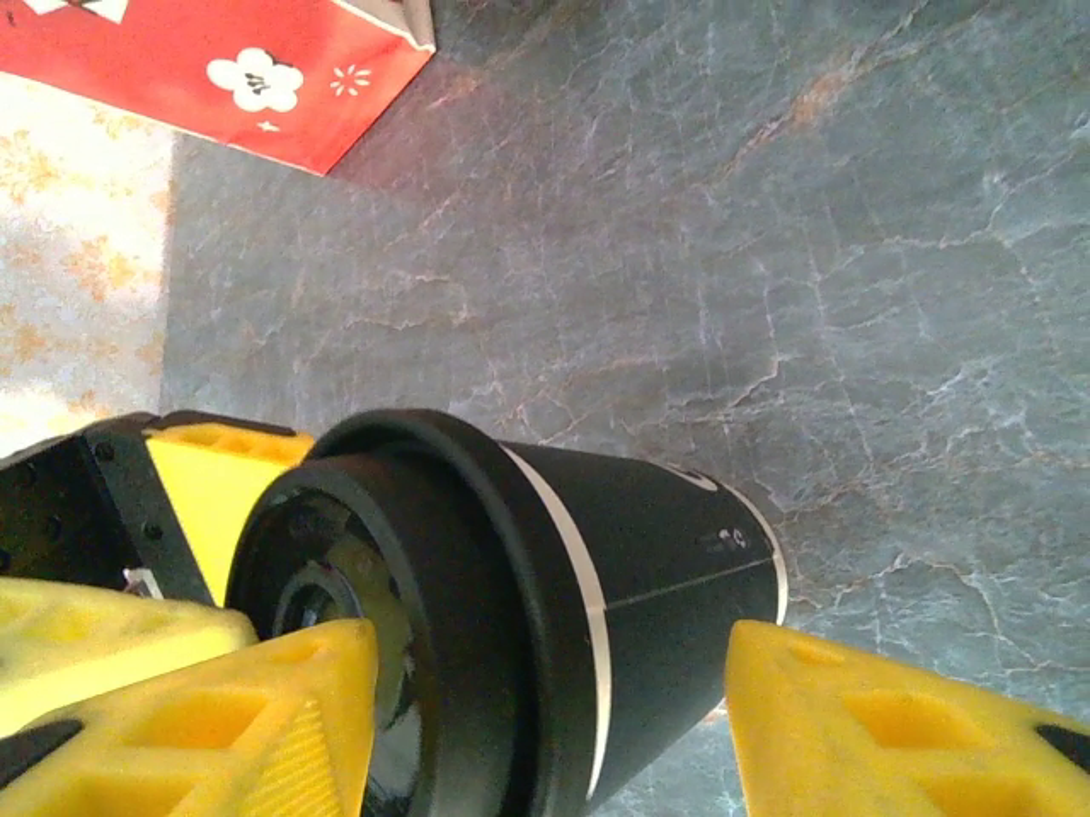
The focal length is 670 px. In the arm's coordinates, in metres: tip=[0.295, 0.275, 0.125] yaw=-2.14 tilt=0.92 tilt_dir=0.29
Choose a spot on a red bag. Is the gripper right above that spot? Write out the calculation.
Red bag: at (281, 80)
Spot straight below the gripper: (571, 648)
Offset right in the picture: about -0.215 m
Offset up in the picture: about 0.197 m
Picture right, in the arm's axes = (cos(yaw), sin(yaw)) = (cos(-2.14), sin(-2.14)) = (-0.539, -0.842)
Picture up, in the arm's axes = (-sin(yaw), cos(yaw)) = (0.842, -0.539)
Move = offset right * picture right + offset up * picture up = -0.215 * (-0.539, -0.842) + 0.197 * (0.842, -0.539) = (0.282, 0.075) m
Goal = tip + move = (0.295, 0.275) + (0.282, 0.075) = (0.577, 0.350) m
Length of the move = sqrt(0.282^2 + 0.075^2) = 0.292 m
Lined up (within 0.02 m)? 0.292 >= 0.02, so no
